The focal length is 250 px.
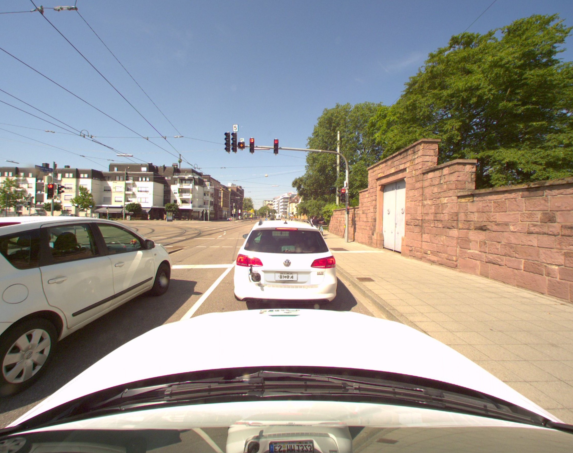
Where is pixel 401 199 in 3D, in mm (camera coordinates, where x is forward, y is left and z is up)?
(9988, -4545, 1072)

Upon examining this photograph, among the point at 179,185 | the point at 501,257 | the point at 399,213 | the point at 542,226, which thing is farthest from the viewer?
the point at 179,185

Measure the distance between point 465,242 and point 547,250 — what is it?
1.88 m

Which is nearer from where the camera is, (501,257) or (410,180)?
(501,257)

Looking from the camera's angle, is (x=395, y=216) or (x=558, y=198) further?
(x=395, y=216)

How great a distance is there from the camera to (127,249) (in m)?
3.76

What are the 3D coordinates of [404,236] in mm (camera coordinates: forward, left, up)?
(9128, -4234, -341)

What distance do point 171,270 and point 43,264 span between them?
2898 mm

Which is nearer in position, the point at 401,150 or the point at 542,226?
the point at 542,226

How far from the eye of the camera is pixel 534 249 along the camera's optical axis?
4.70 m

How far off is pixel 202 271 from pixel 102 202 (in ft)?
240

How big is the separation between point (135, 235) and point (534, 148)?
1630 cm

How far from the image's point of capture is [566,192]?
4.17m

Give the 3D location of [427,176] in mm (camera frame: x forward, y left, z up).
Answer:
(7777, -4345, 1553)

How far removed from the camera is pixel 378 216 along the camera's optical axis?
38.5 ft

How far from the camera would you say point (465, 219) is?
6354mm

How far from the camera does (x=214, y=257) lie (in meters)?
8.85

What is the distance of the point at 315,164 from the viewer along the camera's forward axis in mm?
23140

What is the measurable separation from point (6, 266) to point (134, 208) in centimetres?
6576

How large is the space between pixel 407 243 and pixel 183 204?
2673 inches

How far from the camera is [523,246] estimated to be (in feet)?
16.1

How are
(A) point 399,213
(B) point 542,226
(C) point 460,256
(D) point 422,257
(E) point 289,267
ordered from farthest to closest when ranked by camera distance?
(A) point 399,213
(D) point 422,257
(C) point 460,256
(B) point 542,226
(E) point 289,267

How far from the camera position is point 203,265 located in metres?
7.51
